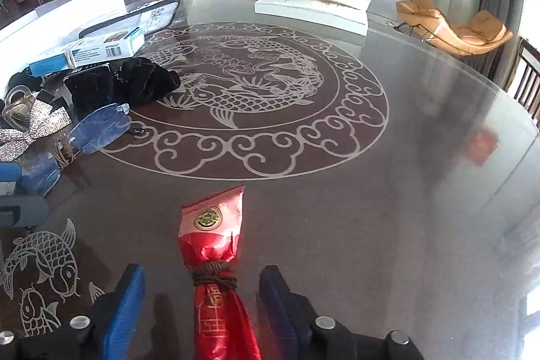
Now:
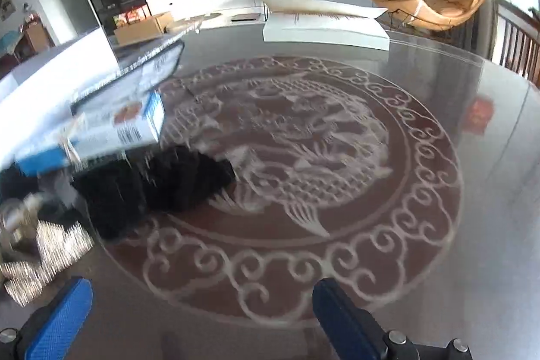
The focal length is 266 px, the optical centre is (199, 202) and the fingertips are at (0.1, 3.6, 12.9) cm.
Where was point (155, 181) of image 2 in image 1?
[122, 79]
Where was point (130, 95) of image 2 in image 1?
[124, 29]
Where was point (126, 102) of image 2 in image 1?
[118, 31]
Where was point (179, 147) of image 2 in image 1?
[144, 60]
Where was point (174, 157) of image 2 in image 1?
[137, 63]
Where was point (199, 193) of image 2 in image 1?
[149, 90]
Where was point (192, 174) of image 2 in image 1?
[146, 74]
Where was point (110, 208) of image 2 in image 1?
[86, 90]
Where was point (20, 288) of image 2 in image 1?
[7, 149]
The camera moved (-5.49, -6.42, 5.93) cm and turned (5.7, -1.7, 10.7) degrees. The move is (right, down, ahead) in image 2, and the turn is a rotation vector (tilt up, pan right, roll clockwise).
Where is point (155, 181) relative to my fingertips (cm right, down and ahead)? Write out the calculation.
In image 1: (122, 79)
Lens distortion: too large to triangulate
Depth ~ 17.6 cm
Right of the camera = (x - centre x) * depth / focal length = (155 - 199) * 17.6 / 266 = -2.9 cm
Down from the camera = (y - centre y) * depth / focal length = (181 - 202) * 17.6 / 266 = -1.4 cm
From the fingertips = (right, down, depth) - fingertips = (-2.9, -1.4, 17.6) - (0.1, 3.6, 12.9) = (-3.0, -5.0, 4.7) cm
Between the fingers? no
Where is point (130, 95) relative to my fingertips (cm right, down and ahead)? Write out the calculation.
In image 1: (124, 29)
Lens distortion: too large to triangulate
Depth ~ 30.5 cm
Right of the camera ~ -8.7 cm
Down from the camera ~ -13.3 cm
From the fingertips = (right, down, depth) - fingertips = (-8.7, -13.3, 30.5) - (0.1, 3.6, 12.9) = (-8.8, -16.9, 17.6) cm
Between the fingers? no
